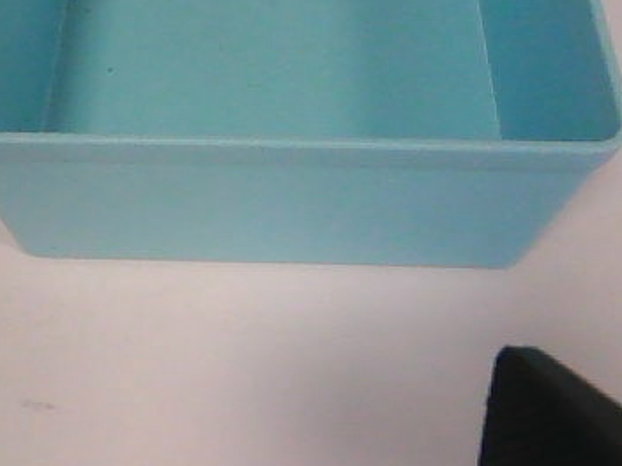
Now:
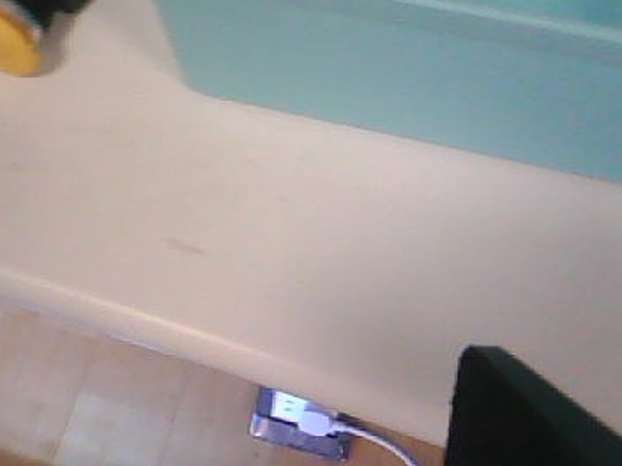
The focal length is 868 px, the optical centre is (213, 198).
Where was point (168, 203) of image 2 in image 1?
[25, 367]
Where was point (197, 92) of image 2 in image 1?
[38, 257]
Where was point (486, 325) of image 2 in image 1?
[339, 422]
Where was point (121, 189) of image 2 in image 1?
out of view
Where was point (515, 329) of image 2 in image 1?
[364, 420]
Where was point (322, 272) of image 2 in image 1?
[181, 403]
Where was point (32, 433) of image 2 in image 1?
out of view
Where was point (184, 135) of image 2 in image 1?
[32, 298]
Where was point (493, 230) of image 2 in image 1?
[329, 332]
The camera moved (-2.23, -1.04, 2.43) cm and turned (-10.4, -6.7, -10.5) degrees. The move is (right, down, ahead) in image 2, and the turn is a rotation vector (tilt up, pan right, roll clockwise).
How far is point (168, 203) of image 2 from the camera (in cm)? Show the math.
In image 1: (25, 367)
Lens distortion: small
Corrected for the turn = (25, 367) rotated by (10.4, 6.7, 10.5) degrees = (118, 180)
Shift in x = 118 - 168 = -50 px
Pixels from centre = 118 - 213 = -95 px
Depth = (focal length × move right - pixels from centre × move ahead) / shift = (868 × (-2.23) - (-95) × 2.43) / (-50) = (-1935.64 - (-230.85)) / (-50) = -1704.79 / (-50) = 34.1 cm
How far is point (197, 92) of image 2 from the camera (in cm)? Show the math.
In image 1: (38, 257)
Lens distortion: small
Corrected for the turn = (38, 257) rotated by (10.4, 6.7, 10.5) degrees = (147, 77)
Shift in x = 147 - 197 = -50 px
Pixels from centre = 147 - 213 = -66 px
Depth = (focal length × move right - pixels from centre × move ahead) / shift = (868 × (-2.23) - (-66) × 2.43) / (-50) = (-1935.64 - (-160.38)) / (-50) = -1775.26 / (-50) = 35.5 cm
